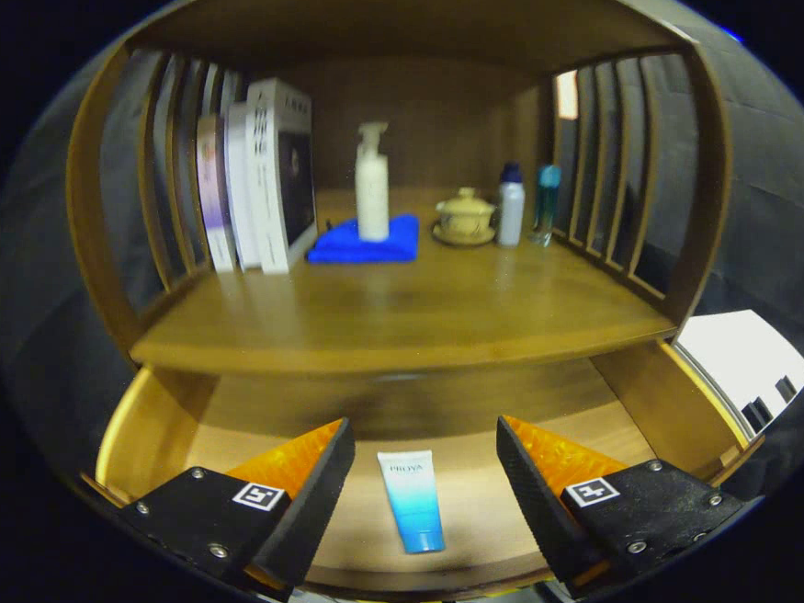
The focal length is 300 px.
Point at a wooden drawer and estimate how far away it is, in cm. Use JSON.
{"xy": [651, 403], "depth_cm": 22.0}
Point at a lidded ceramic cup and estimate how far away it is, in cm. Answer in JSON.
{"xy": [466, 216], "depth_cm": 37.2}
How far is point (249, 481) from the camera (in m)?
0.074
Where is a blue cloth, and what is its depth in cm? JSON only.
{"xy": [365, 254], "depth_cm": 35.2}
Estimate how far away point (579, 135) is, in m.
0.338
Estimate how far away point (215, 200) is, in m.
0.286
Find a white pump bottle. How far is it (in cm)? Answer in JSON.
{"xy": [371, 182], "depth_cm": 34.9}
